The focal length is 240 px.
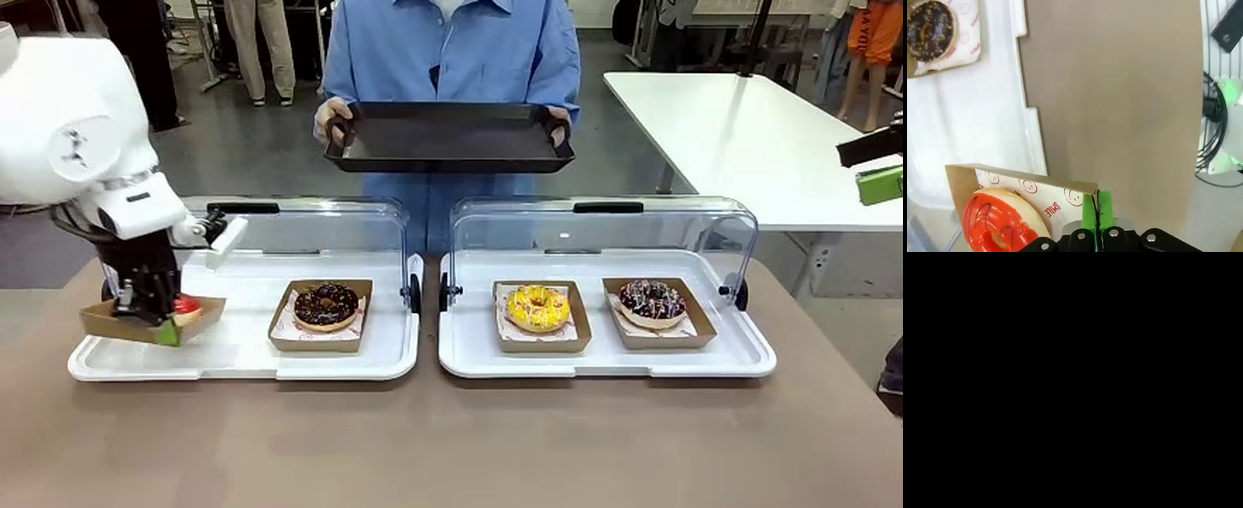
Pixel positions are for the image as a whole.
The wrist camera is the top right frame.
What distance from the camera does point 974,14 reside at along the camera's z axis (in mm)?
288

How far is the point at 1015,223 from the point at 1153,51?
0.28 meters

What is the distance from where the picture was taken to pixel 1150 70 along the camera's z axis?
317mm

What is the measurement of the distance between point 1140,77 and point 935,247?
592mm

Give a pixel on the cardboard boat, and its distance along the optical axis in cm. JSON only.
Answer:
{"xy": [1039, 189], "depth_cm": 15.7}

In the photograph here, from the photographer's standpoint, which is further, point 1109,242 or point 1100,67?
point 1100,67

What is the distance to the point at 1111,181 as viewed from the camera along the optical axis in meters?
0.38

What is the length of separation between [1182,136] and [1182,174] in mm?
72

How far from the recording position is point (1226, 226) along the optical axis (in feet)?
4.79

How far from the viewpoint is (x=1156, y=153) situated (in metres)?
0.36

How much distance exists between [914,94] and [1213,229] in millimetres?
1932

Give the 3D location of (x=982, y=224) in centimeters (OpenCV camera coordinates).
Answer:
(-7.1, 7.5, 16.0)

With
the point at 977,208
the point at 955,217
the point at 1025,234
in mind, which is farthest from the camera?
the point at 955,217

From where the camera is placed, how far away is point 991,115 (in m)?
0.34

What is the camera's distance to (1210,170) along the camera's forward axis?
50.8 cm

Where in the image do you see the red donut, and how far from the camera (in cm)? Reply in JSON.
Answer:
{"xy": [997, 229], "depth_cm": 15.3}

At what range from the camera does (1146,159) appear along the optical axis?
1.188 feet

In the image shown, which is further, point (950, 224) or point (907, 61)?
point (950, 224)

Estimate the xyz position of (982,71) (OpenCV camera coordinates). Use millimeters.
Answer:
(-133, -79, 317)
